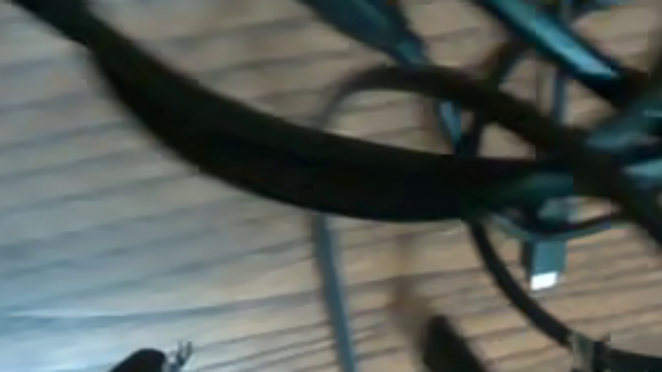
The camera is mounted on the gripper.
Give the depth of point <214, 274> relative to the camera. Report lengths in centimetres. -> 18.1
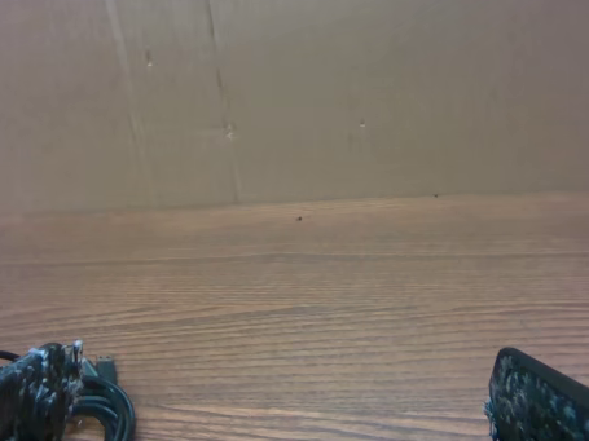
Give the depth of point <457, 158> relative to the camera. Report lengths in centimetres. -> 58.6
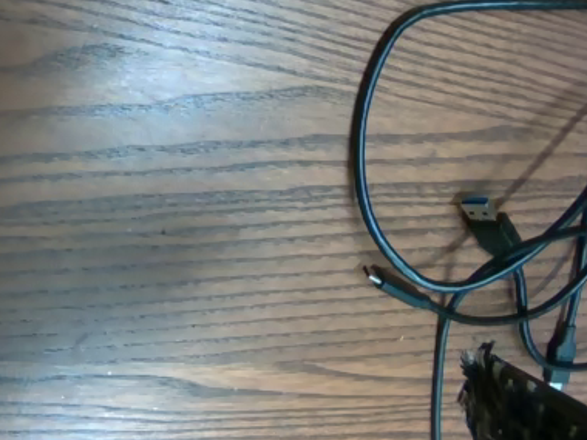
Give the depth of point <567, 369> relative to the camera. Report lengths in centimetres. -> 29.1
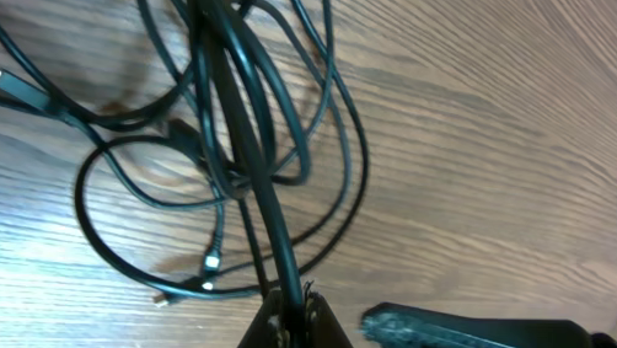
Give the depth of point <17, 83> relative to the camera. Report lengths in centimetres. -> 18.4
